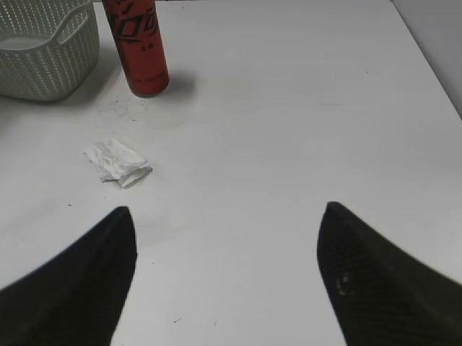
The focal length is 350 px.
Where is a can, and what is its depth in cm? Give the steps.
Pixel: (138, 43)
Edges: (117, 50), (162, 41)
Span in pixels = √((162 − 117)² + (50 − 41)²) = 46 px
True span ≈ 5.2 cm
Distance = focal length × true span ÷ span in pixels = 350 × 5.2 ÷ 46 = 39.6 cm
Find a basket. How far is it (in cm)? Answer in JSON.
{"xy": [43, 64], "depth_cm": 39.7}
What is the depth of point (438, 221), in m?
0.337
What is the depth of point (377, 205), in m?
0.349
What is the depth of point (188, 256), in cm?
32.1
